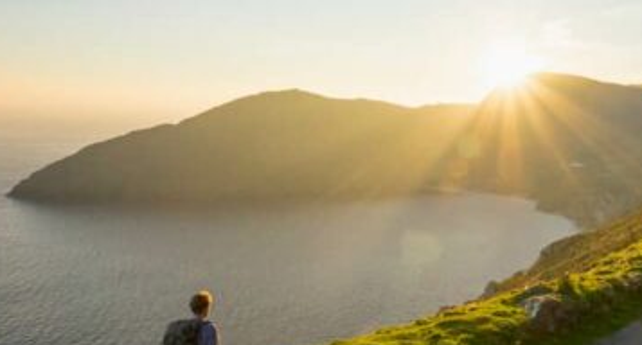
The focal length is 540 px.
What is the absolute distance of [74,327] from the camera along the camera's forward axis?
7249cm

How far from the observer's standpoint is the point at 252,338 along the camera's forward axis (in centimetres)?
6762

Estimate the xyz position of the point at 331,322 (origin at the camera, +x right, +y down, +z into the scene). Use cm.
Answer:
(208, 2036, 7201)

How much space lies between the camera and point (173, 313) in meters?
77.3

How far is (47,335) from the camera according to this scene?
7046 cm

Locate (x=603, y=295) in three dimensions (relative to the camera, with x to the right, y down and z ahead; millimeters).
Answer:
(10442, 4538, 17849)

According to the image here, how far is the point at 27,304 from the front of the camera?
83836 mm

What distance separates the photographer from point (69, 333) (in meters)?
70.6

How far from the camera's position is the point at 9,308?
82.4m

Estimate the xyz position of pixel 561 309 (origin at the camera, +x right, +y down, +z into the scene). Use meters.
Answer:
(8.06, 4.59, 16.36)

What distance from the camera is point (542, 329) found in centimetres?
1566

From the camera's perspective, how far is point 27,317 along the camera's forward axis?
77.8m
